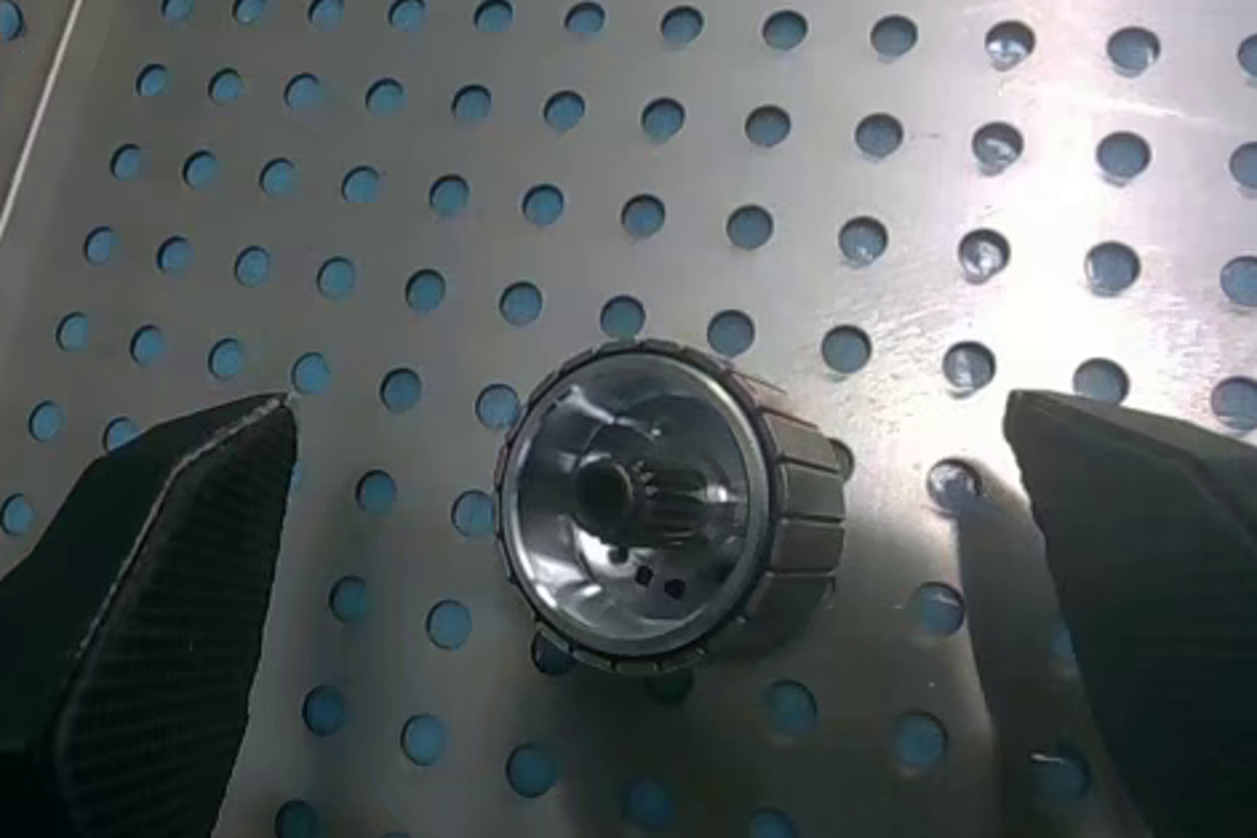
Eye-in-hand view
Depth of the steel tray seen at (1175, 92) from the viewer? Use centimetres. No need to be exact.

Somewhere near 13 centimetres.

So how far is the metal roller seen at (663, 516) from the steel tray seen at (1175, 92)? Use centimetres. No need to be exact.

Looks like 9 centimetres.

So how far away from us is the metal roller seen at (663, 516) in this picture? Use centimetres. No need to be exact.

Maybe 11 centimetres.

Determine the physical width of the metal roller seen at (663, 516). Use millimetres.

Approximately 39 millimetres.

